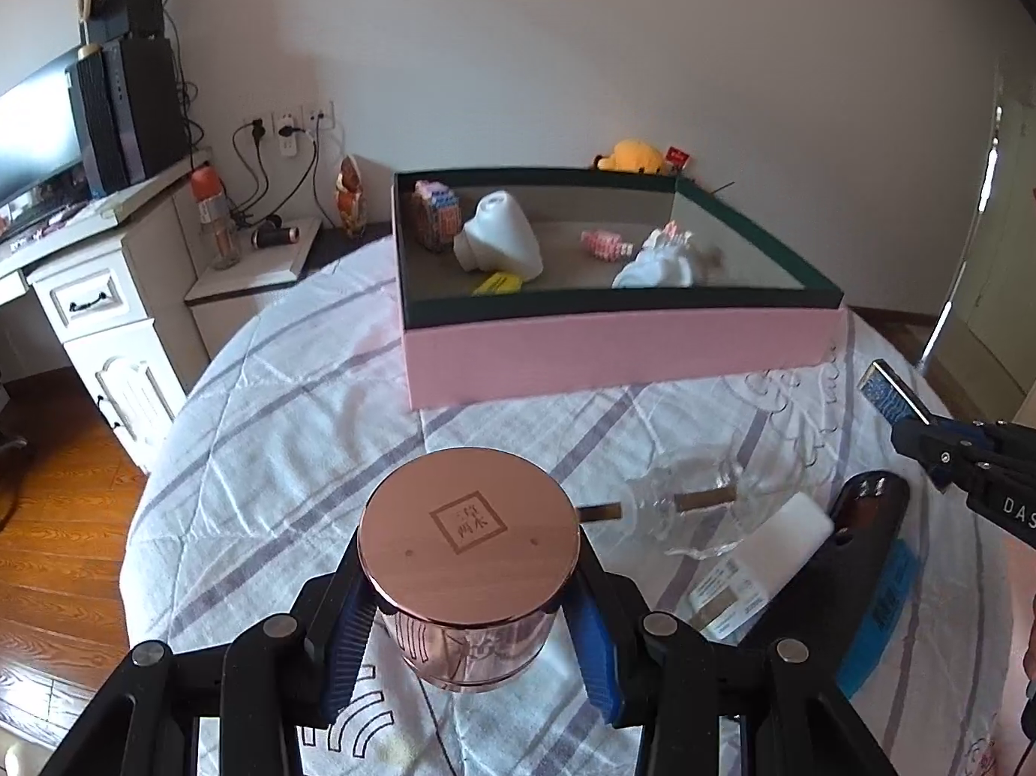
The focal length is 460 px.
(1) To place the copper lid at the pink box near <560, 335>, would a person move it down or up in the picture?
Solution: up
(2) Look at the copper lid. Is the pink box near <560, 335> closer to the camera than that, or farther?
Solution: farther
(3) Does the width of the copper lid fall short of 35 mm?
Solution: no
